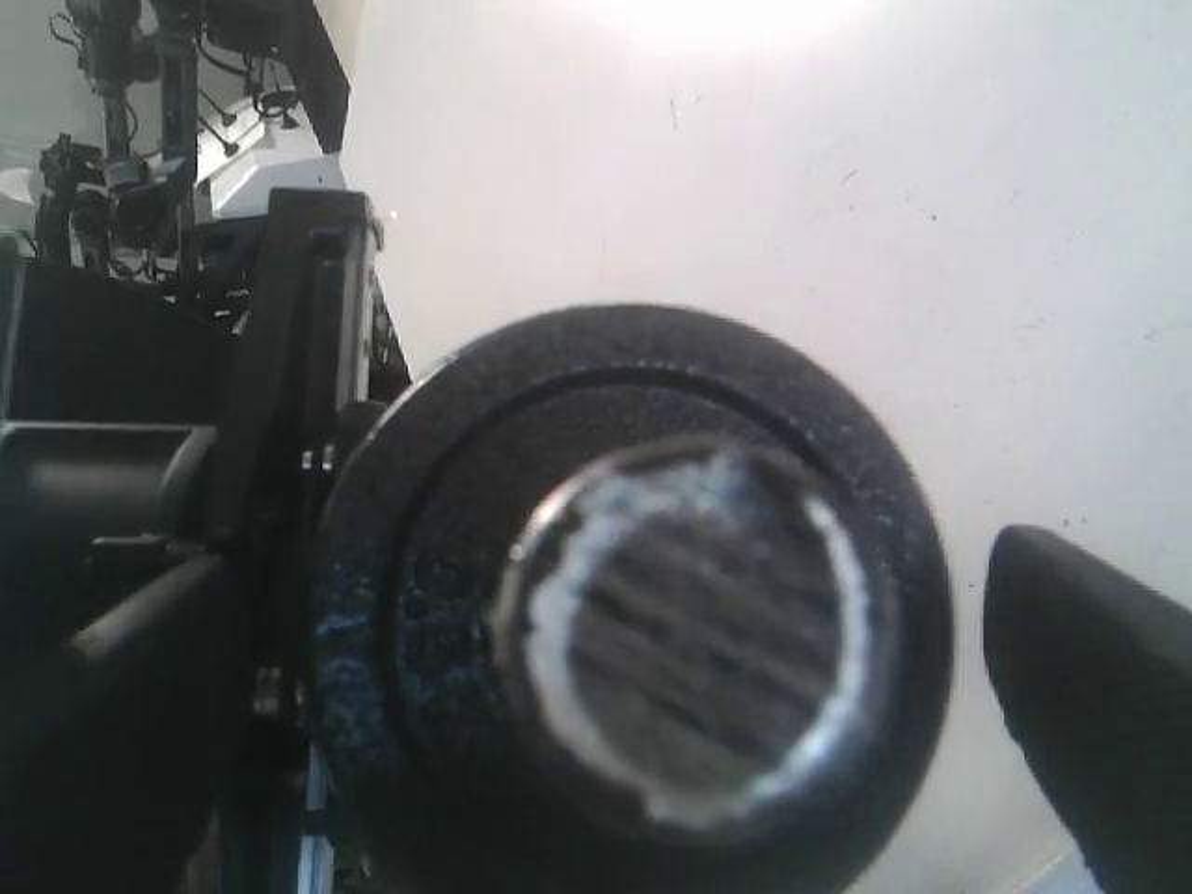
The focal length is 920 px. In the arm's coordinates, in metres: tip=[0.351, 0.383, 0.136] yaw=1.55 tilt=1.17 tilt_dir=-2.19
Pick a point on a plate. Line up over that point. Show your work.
Plate: at (410, 617)
Where the gripper would land: (1155, 641)
Offset right in the image ≈ 0.014 m, after correcting for the viewing angle (in raw pixels, the point is left of the landing spot)
Offset up in the image ≈ 0.005 m
Image right, in the arm's axes = (cos(yaw), sin(yaw)) = (cos(1.55), sin(1.55)) = (0.021, 1.000)
Image up, in the arm's axes = (-sin(yaw), cos(yaw)) = (-1.000, 0.021)
Move = offset right × image right + offset up × image up = 0.014 × (0.021, 1.000) + 0.005 × (-1.000, 0.021) = (-0.005, 0.014) m
Target = tip + move = (0.351, 0.383) + (-0.005, 0.014) = (0.346, 0.397) m
Length of the move = √((-0.005)² + 0.014²) = 0.015 m
Lined up already (within 0.02 m)? 0.015 < 0.02, so yes
